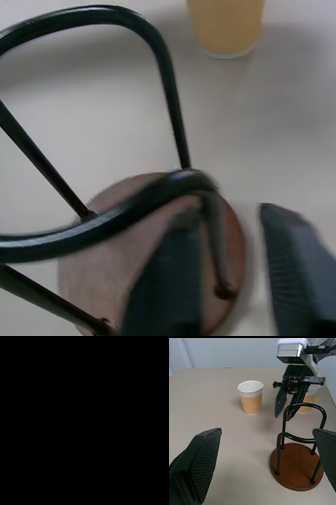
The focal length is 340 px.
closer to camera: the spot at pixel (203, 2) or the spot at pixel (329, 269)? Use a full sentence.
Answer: In the depth comparison of the spot at pixel (203, 2) and the spot at pixel (329, 269), the closer one is the spot at pixel (329, 269).
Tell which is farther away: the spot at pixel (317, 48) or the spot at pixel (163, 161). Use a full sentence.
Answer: Comparing the spot at pixel (163, 161) and the spot at pixel (317, 48), the more distant object is the spot at pixel (317, 48).
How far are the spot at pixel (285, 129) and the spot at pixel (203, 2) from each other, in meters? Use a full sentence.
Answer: The vector from the spot at pixel (285, 129) to the spot at pixel (203, 2) has a length of 0.108 meters.
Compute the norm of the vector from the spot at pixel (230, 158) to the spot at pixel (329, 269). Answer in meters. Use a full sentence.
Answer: Between the spot at pixel (230, 158) and the spot at pixel (329, 269), the distance is 0.162 meters.
